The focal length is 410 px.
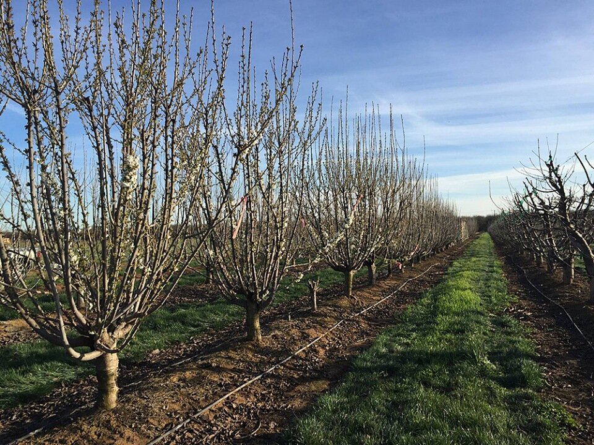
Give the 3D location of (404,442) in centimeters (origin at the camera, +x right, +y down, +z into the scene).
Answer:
(99, 202, 374)

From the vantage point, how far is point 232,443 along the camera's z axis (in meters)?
4.04

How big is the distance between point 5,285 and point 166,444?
6.91ft

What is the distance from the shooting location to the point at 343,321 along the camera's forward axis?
8672 millimetres

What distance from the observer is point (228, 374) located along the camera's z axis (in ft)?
18.2

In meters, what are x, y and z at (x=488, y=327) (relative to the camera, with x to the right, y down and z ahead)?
(3.72, 2.05, 7.91)

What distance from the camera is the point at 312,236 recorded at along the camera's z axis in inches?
395

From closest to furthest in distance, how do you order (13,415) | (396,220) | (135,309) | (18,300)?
(18,300)
(135,309)
(13,415)
(396,220)

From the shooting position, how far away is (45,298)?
38.5 feet

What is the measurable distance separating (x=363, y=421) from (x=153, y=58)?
4.06 metres

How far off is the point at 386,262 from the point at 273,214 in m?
9.44

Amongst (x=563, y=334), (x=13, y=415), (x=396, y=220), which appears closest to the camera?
(x=13, y=415)

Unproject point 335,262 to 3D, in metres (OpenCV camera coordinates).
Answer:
(1.00, 1.05, 10.57)

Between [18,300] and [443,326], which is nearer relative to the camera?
[18,300]

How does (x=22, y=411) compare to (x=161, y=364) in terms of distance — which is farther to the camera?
(x=161, y=364)

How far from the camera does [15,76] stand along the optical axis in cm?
303

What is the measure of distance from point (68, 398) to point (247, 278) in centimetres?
275

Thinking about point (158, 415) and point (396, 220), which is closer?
point (158, 415)

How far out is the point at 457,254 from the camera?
30516 millimetres

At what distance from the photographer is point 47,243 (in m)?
3.89

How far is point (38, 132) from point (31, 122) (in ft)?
0.40

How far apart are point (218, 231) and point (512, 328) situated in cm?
594

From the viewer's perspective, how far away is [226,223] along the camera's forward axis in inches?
245
